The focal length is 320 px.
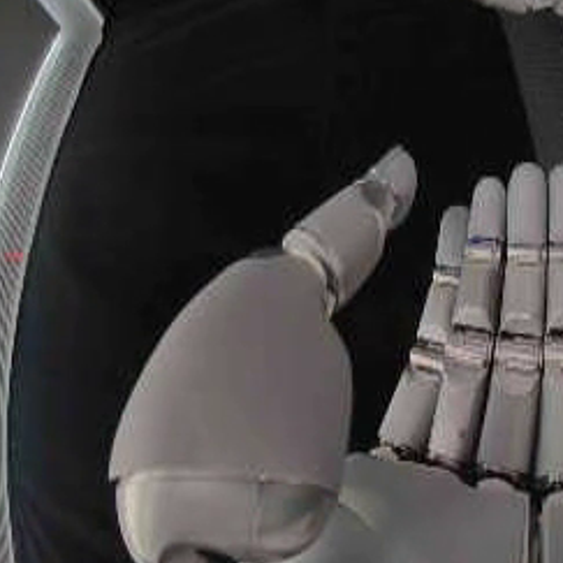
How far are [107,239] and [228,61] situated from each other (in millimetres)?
622

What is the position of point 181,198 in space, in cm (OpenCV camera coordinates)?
(-29.7, -19.1, 91.4)

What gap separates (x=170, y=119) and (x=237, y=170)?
1.289 ft

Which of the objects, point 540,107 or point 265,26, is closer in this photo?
point 540,107

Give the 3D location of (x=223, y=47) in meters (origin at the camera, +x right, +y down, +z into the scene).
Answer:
(-0.238, -0.660, 1.029)

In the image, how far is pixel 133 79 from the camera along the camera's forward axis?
122.9 cm

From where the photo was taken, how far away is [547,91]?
0.262 meters

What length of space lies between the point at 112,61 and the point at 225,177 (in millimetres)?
1101

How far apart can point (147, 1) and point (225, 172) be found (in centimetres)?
126.8

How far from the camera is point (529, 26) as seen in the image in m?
0.279

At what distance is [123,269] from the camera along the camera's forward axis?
946 millimetres

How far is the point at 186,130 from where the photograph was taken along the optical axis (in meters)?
0.989

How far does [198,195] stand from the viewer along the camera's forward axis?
2.924 ft

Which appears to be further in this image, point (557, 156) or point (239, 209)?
point (239, 209)

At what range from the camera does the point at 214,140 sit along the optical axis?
0.921 m

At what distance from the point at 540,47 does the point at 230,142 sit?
78.6cm

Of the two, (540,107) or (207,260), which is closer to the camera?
(540,107)

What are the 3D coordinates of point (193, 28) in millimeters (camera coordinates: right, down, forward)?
(-403, -811, 1145)

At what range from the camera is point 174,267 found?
0.863 metres

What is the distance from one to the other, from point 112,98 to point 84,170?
0.289m

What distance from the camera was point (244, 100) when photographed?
0.912m
